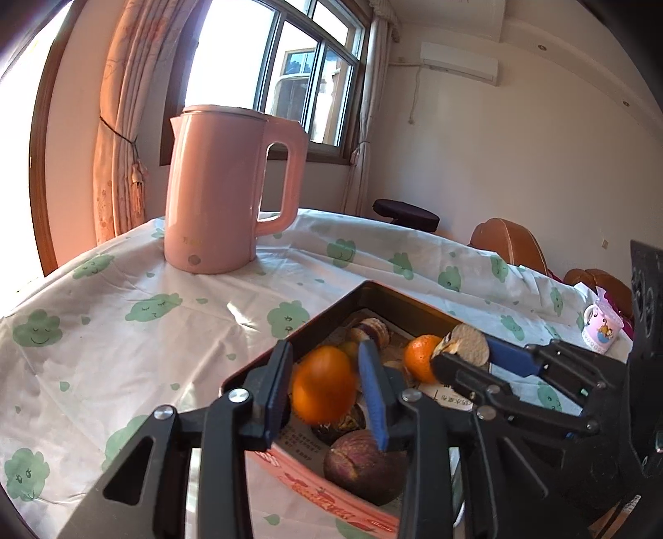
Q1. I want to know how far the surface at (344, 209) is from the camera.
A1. 2.37 m or so.

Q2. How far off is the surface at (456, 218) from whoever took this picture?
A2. Close to 2.19 m.

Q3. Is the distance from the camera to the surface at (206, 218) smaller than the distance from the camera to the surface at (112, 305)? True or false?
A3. false

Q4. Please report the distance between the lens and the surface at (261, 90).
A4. 1.08 m.

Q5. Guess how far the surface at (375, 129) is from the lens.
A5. Depth: 2.22 m.

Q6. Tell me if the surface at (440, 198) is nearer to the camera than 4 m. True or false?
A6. true

